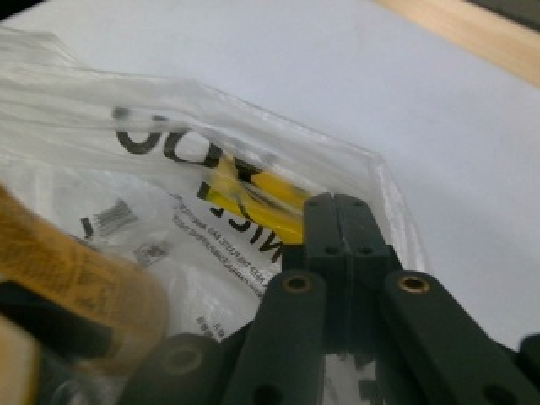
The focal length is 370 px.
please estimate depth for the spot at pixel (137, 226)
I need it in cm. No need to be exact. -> around 21 cm
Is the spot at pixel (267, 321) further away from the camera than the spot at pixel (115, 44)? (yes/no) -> no
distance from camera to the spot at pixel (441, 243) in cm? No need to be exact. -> around 17 cm
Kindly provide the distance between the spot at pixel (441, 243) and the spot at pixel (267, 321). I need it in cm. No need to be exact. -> around 14 cm
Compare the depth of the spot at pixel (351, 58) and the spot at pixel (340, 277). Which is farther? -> the spot at pixel (351, 58)
